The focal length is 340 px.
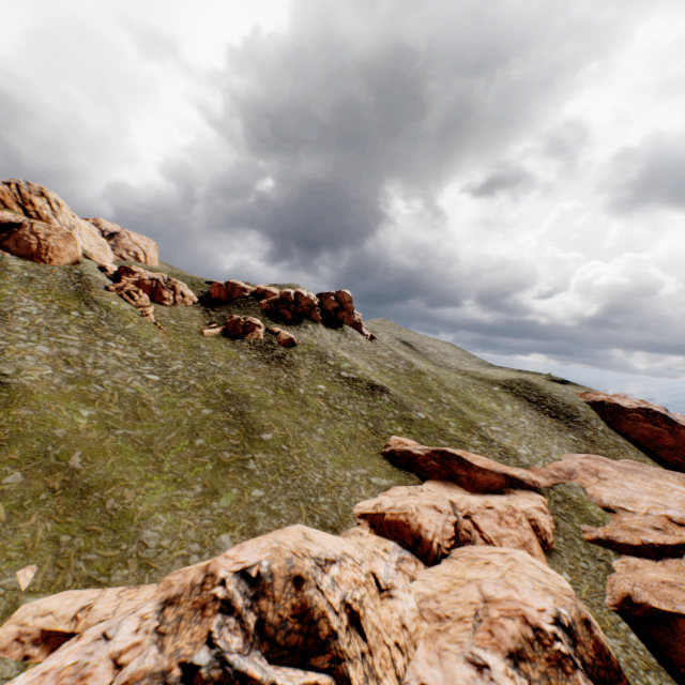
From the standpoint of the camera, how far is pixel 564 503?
121 ft

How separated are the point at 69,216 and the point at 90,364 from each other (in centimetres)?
5589

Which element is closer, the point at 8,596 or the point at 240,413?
the point at 8,596

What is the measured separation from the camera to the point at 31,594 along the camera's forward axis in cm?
1750

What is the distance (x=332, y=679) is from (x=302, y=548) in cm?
529

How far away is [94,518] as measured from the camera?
21.8m

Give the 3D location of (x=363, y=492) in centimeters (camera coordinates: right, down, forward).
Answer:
(191, 1376, 3133)

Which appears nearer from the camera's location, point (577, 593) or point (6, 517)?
point (6, 517)

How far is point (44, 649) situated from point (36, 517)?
7738mm

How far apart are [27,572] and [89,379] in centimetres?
1865

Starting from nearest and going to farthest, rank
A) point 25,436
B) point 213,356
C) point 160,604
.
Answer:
point 160,604, point 25,436, point 213,356

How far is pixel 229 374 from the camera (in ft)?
144

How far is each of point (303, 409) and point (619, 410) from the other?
60230mm

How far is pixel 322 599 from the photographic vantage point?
16125mm

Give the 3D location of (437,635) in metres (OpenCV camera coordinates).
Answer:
(5.39, 16.67, 19.50)

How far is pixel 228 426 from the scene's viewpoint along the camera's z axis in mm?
34406

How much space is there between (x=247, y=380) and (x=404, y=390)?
24.7m

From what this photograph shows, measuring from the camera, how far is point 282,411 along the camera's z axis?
1555 inches

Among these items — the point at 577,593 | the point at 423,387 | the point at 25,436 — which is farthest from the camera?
the point at 423,387

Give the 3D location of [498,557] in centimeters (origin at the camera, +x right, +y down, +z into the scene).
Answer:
(1095, 1509, 2408)

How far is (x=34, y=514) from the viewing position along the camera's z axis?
2081cm

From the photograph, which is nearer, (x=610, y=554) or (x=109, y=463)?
(x=109, y=463)

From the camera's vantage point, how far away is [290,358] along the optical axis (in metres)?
51.4
